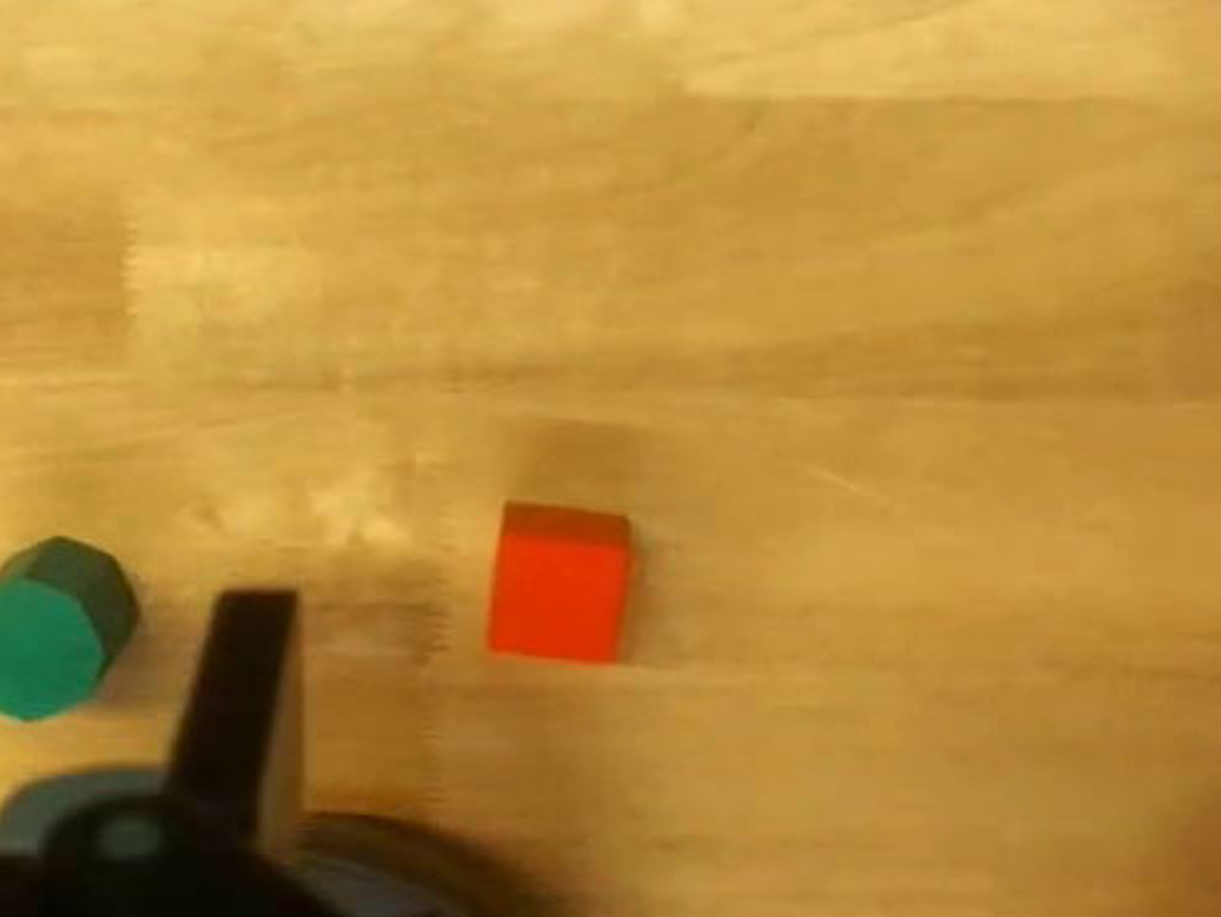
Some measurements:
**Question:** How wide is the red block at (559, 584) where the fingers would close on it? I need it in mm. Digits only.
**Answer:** 34

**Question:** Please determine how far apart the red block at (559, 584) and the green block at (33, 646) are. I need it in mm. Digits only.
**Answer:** 135

